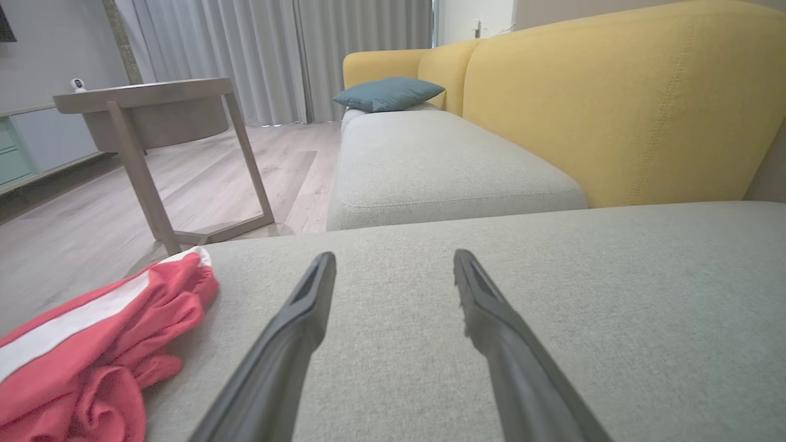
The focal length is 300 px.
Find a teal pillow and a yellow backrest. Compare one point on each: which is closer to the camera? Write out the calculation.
Teal pillow: at (396, 93), depth ≈ 158.9 cm
Yellow backrest: at (637, 94), depth ≈ 54.2 cm
Compare the depths: 54.2 < 158.9
Closer: yellow backrest
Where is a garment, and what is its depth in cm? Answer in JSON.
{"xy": [83, 356], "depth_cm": 18.3}
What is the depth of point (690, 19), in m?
0.469
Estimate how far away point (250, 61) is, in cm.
318.2
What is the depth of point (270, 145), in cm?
262.2
